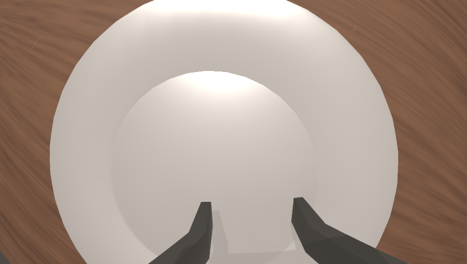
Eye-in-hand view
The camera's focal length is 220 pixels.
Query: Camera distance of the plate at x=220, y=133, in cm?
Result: Approx. 11.2 cm
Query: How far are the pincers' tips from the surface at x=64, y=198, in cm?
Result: Approx. 12.1 cm
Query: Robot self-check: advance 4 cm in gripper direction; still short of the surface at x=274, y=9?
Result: No
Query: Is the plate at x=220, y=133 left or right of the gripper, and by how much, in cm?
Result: 1.6 cm left
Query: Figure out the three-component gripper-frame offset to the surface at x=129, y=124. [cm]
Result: 6.9 cm left, 4.1 cm up and 2.5 cm forward
